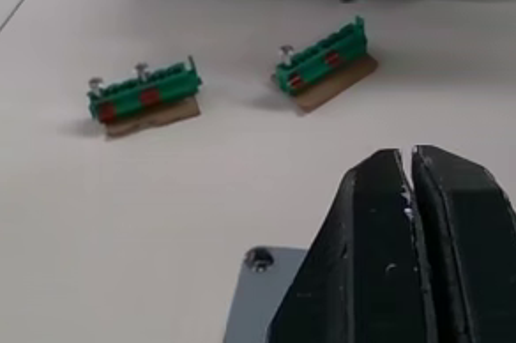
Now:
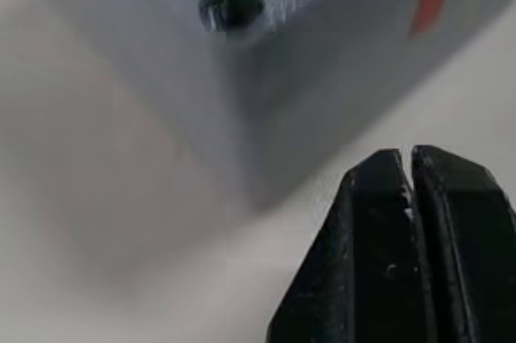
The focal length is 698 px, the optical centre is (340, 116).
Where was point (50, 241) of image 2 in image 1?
out of view
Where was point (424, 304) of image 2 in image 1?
on the gripper
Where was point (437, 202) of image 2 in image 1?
on the gripper
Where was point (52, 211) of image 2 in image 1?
out of view
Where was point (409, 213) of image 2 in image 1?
on the gripper
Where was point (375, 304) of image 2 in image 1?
on the gripper
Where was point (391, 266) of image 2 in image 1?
on the gripper
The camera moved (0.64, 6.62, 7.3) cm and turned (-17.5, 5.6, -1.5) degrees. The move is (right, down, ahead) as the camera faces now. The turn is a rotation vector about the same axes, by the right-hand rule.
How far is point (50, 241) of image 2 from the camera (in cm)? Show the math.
Match in image 1: out of view, so can't triangulate
Estimated depth ≈ 12.4 cm
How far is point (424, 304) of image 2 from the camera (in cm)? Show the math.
Match in image 1: it moves with the camera, so can't triangulate
Estimated depth ≈ 6.4 cm
